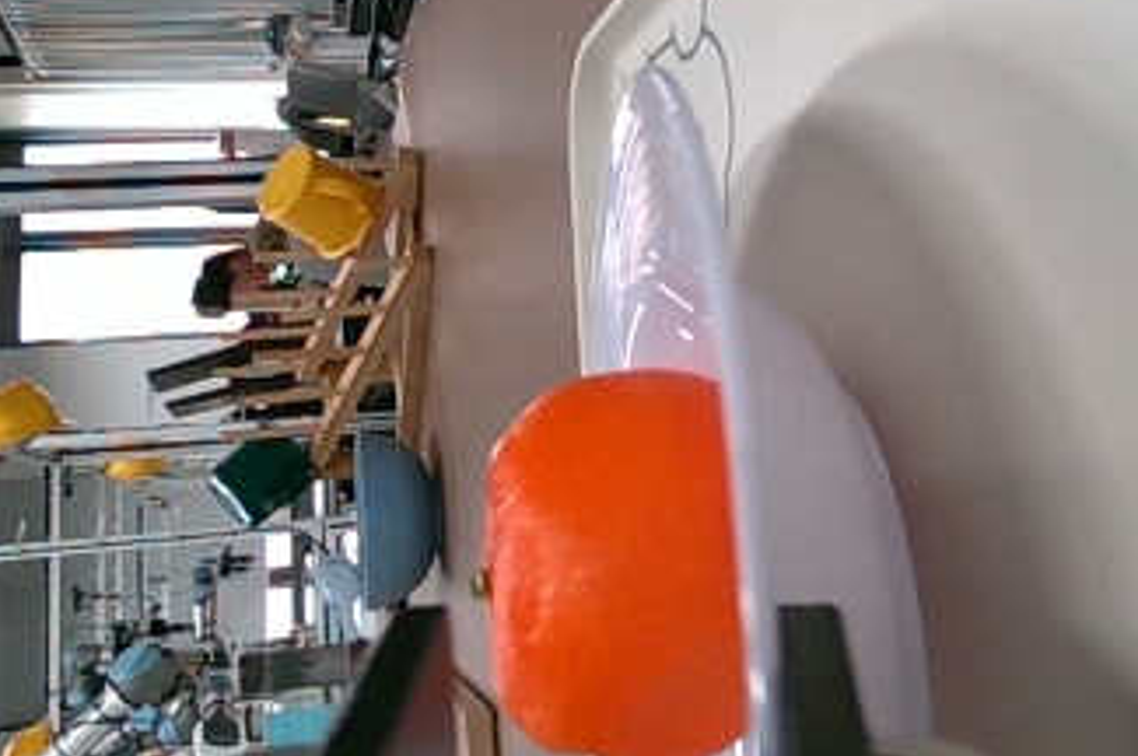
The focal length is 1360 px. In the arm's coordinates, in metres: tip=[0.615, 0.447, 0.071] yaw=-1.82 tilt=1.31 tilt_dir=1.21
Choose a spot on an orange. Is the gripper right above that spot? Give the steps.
Orange: pixel (614, 565)
Going straight down, the gripper lands at: (1079, 616)
Offset right in the picture ≈ -0.037 m
Offset up in the picture ≈ 0.002 m
Picture right, in the arm's axes = (cos(yaw), sin(yaw)) = (cos(-1.82), sin(-1.82)) = (-0.247, -0.969)
Picture up, in the arm's axes = (-sin(yaw), cos(yaw)) = (0.969, -0.247)
Move = offset right × picture right + offset up × picture up = -0.037 × (-0.247, -0.969) + 0.002 × (0.969, -0.247) = (0.011, 0.035) m
Target = tip + move = (0.615, 0.447) + (0.011, 0.035) = (0.626, 0.482) m
Distance to move = √(0.011² + 0.035²) = 0.037 m
Lined up (within 0.02 m)? 0.037 ≥ 0.02, so no
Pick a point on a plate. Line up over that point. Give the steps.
Plate: pixel (835, 523)
Going straight down, the gripper lands at: (1079, 616)
Offset right in the picture ≈ -0.011 m
Offset up in the picture ≈ 0.013 m
Picture right, in the arm's axes = (cos(yaw), sin(yaw)) = (cos(-1.82), sin(-1.82)) = (-0.247, -0.969)
Picture up, in the arm's axes = (-sin(yaw), cos(yaw)) = (0.969, -0.247)
Move = offset right × picture right + offset up × picture up = -0.011 × (-0.247, -0.969) + 0.013 × (0.969, -0.247) = (0.015, 0.007) m
Target = tip + move = (0.615, 0.447) + (0.015, 0.007) = (0.630, 0.454) m
Distance to move = √(0.015² + 0.007²) = 0.017 m
Lined up before the move (within 0.02 m)? 0.017 < 0.02, so yes
